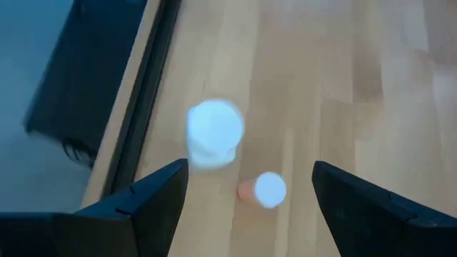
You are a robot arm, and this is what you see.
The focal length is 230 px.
**Where's the pink bottle at (x=260, y=189) relative to you, gripper frame, all three ways? Answer in meters.**
right by 0.013 metres, then down by 0.049 metres, then forward by 0.057 metres

**Left or right: where is the white bottle at (x=213, y=132) relative to the jaws?**
left

**What is the depth value of the white bottle at (x=213, y=132)? Answer in meters.**
0.160 metres

